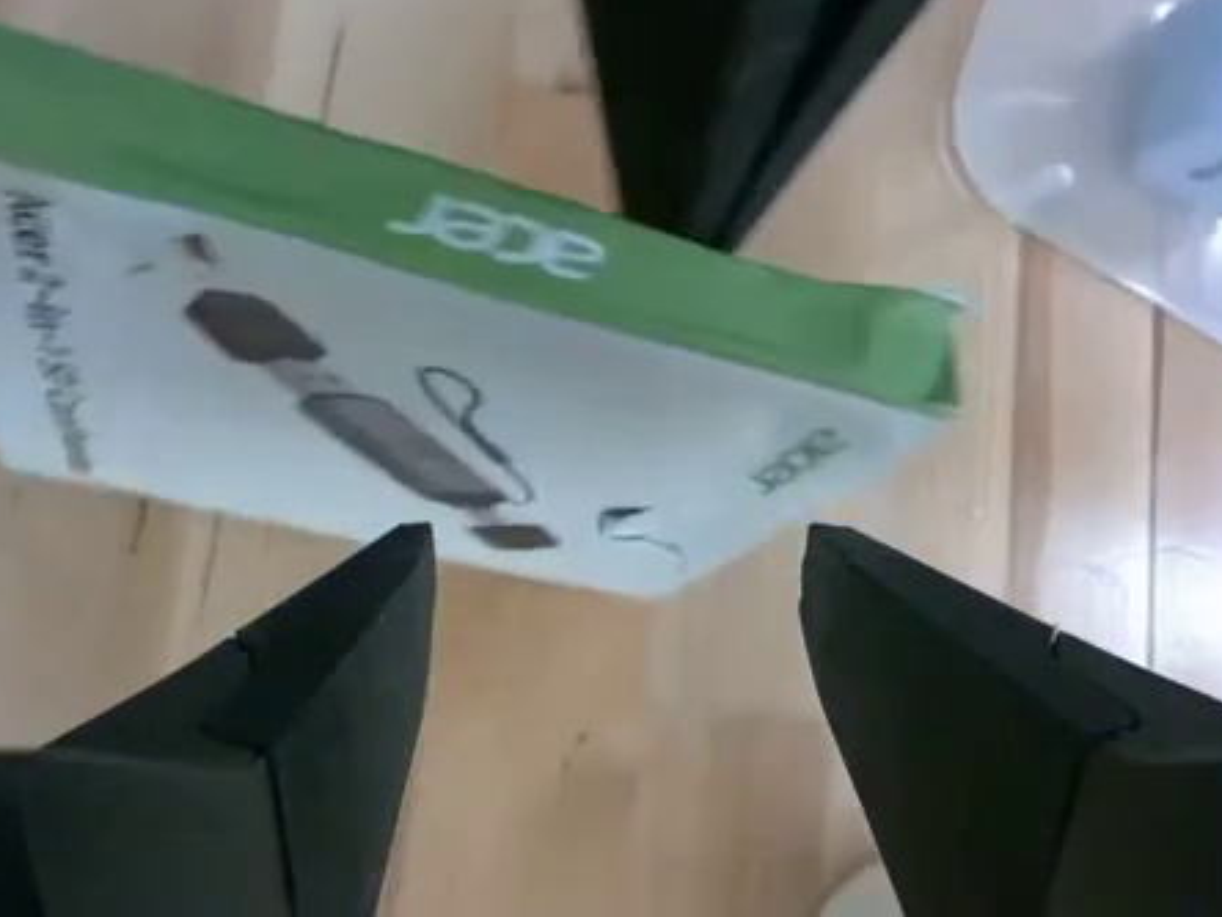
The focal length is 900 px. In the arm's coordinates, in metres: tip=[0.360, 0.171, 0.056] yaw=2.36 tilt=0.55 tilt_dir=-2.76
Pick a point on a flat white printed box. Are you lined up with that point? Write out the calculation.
Flat white printed box: pixel (309, 364)
Where the gripper would land: (555, 569)
Gap right in the image ≈ -0.040 m
Gap up in the image ≈ 0.023 m
Image right, in the arm's axes = (cos(yaw), sin(yaw)) = (cos(2.36), sin(2.36)) = (-0.710, 0.704)
Image up, in the arm's axes = (-sin(yaw), cos(yaw)) = (-0.704, -0.710)
Move = gap right × image right + gap up × image up = -0.040 × (-0.710, 0.704) + 0.023 × (-0.704, -0.710) = (0.012, -0.044) m
Goal = tip + move = (0.360, 0.171) + (0.012, -0.044) = (0.372, 0.127) m
Length of the move = √(0.012² + (-0.044)²) = 0.046 m
Lined up (within 0.02 m)? 0.046 ≥ 0.02, so no
